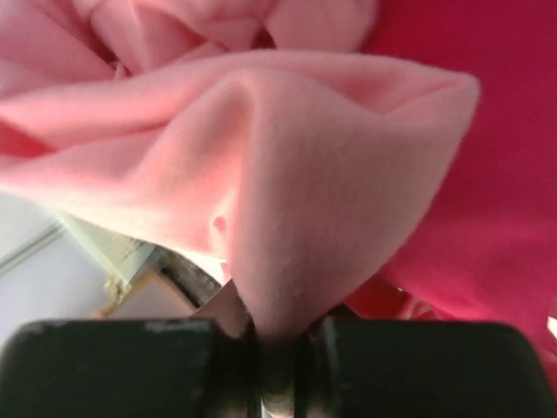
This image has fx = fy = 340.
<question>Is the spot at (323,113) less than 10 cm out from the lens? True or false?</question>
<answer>True</answer>
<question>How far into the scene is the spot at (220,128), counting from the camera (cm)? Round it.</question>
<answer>9 cm, roughly.</answer>
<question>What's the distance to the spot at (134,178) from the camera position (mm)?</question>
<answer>It's about 106 mm away.</answer>
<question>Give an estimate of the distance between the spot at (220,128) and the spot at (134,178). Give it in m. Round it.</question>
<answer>The distance is about 0.04 m.</answer>
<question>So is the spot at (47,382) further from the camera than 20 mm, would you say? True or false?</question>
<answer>True</answer>
